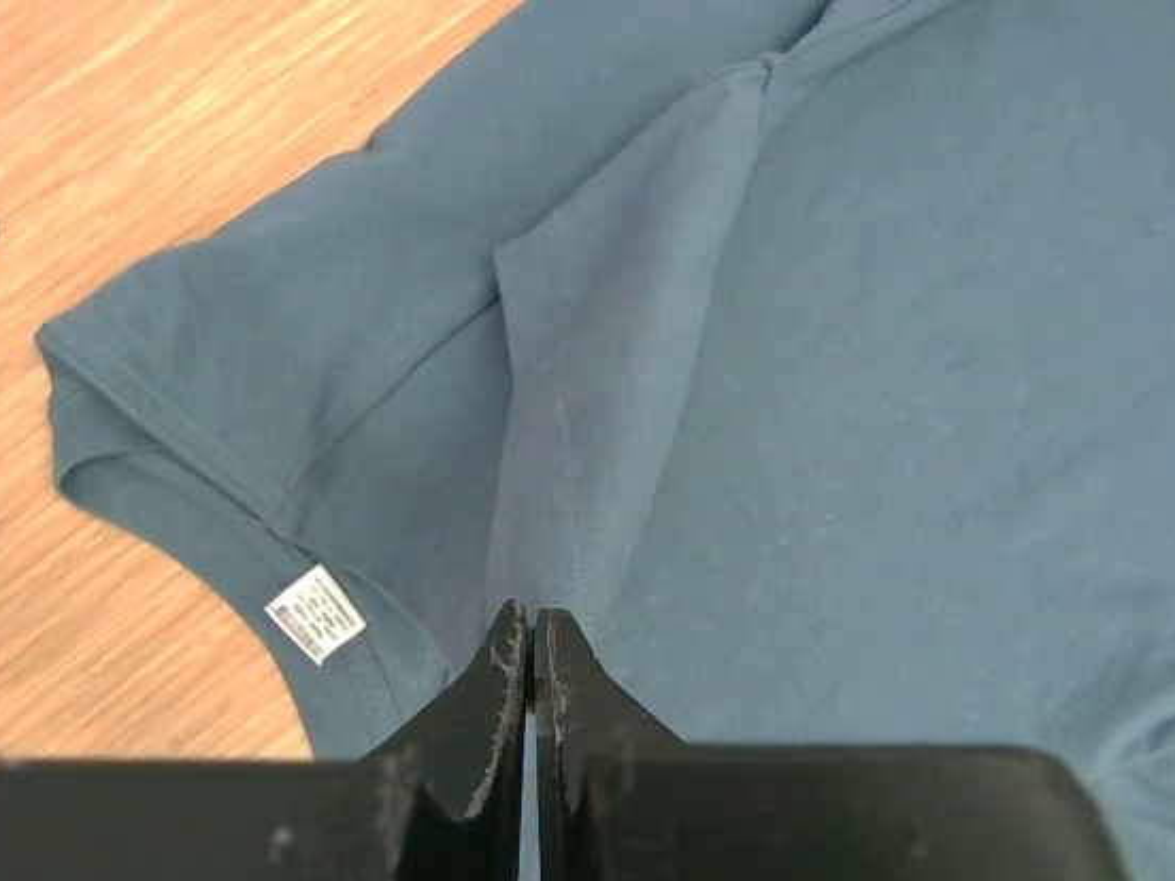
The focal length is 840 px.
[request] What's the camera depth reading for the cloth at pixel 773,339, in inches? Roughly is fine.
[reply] 12 inches
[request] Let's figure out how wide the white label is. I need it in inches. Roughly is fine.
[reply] 1 inch
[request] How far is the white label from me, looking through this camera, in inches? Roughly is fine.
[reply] 11 inches
